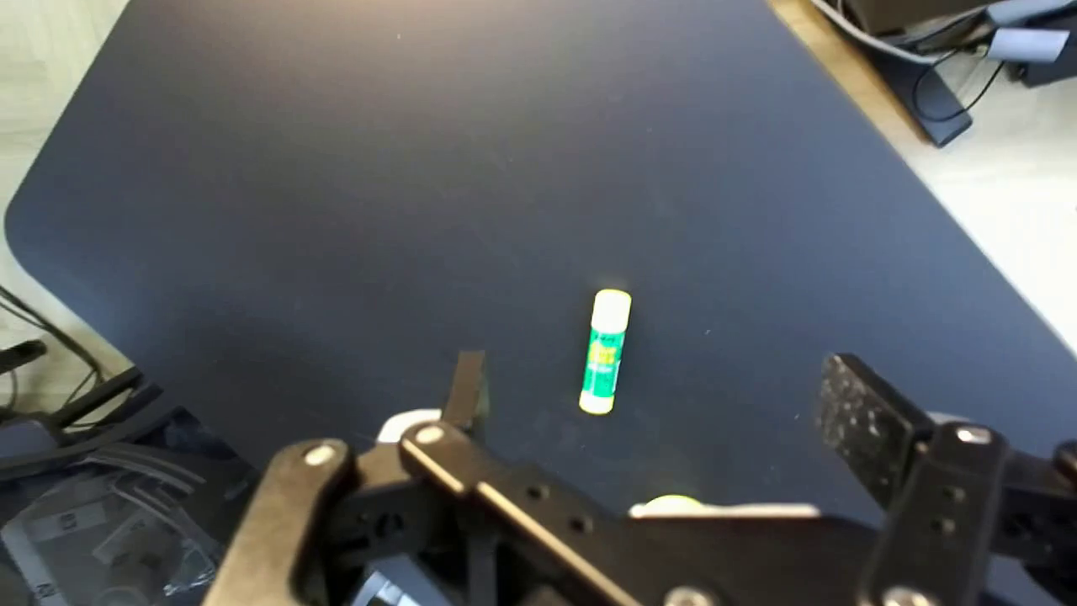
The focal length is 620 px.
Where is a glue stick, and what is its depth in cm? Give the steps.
Position in the image: (611, 300)
Opposite edges: (593, 413), (614, 289)
Size in pixels = sqrt((614 - 593)^2 + (413 - 289)^2) = 126 px
True size: about 11.9 cm
Depth = focal length * true size / size in pixels = 620 * 11.9 / 126 = 58.6 cm
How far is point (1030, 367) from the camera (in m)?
0.54
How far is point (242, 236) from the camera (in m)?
0.61
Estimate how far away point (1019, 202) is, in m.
1.23
